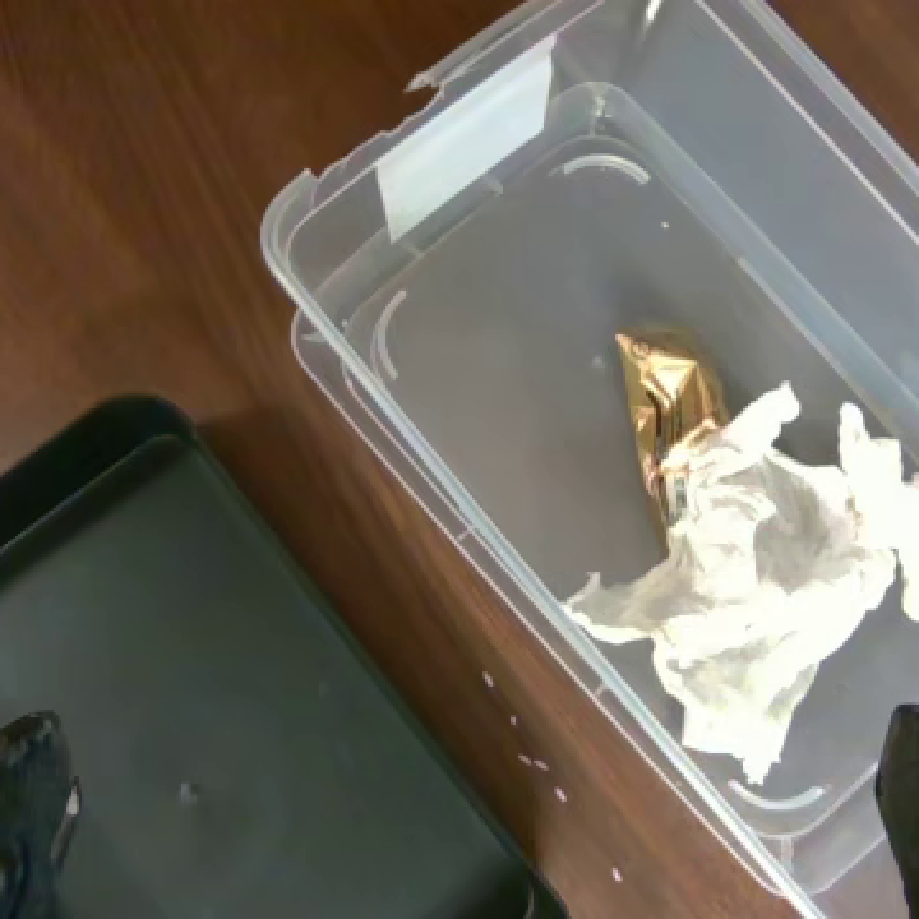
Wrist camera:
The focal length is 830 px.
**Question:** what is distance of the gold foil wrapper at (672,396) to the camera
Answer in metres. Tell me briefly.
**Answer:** That's 0.334 metres.

